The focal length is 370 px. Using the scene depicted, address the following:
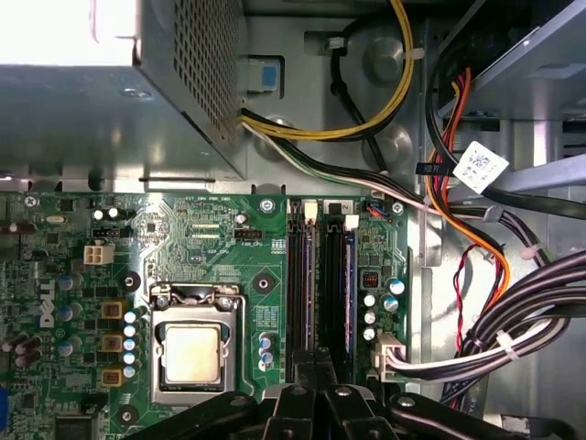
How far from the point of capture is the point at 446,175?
6.55 inches

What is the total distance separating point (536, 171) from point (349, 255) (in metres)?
0.091

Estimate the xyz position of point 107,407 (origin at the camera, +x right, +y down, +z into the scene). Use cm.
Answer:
(-10.2, 10.2, 19.9)

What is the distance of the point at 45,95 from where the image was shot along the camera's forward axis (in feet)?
0.251

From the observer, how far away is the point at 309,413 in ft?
0.304

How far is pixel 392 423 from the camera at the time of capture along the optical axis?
9.9 cm

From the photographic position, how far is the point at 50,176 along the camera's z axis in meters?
0.204

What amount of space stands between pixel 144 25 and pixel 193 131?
42mm

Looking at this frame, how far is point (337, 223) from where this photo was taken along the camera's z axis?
0.630 ft

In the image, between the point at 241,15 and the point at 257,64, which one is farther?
the point at 257,64

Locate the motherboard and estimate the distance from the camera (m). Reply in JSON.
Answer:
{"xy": [211, 248], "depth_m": 0.202}

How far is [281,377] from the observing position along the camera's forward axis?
0.655 feet

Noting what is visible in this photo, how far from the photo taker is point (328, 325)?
19.2cm

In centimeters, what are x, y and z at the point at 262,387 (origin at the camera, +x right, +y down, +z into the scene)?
(-1.6, 9.0, 20.0)

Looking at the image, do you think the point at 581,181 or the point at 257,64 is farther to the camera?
the point at 257,64

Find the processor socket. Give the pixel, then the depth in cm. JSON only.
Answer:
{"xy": [193, 352], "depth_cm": 19.5}

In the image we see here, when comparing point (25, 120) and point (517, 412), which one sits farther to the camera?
point (517, 412)

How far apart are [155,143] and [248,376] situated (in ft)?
0.452

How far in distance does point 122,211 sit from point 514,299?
19.4cm
